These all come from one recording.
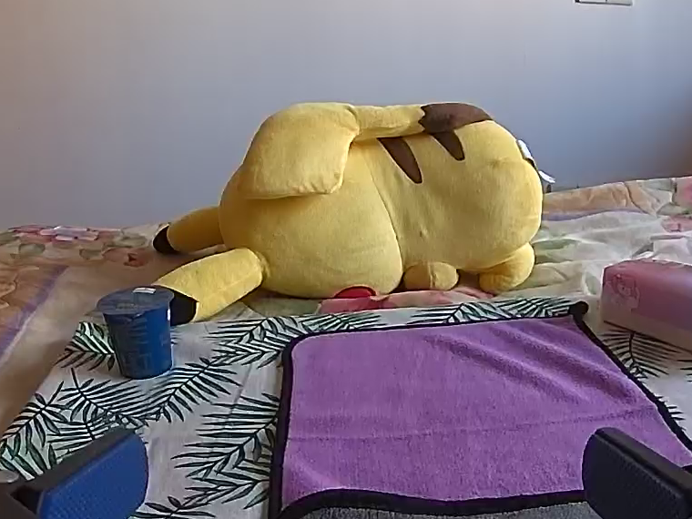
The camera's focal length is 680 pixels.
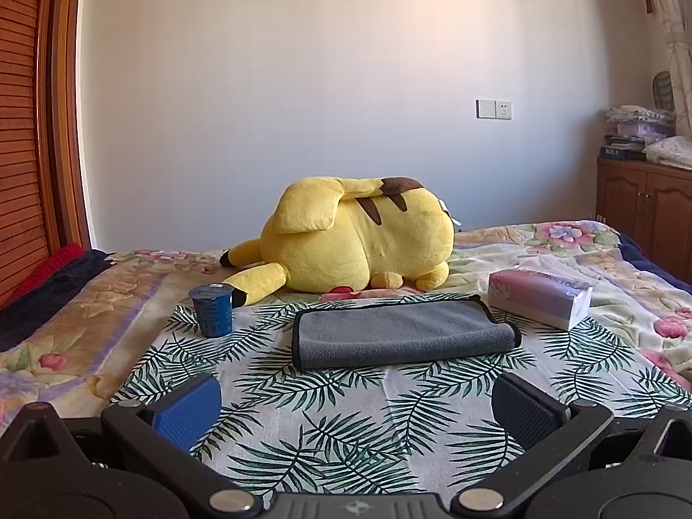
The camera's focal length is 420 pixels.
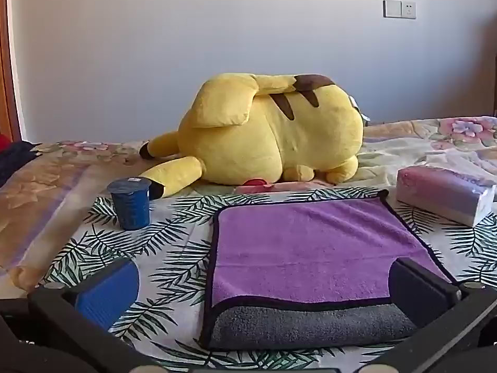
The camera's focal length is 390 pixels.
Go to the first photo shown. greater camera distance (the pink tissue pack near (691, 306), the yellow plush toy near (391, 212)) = the yellow plush toy
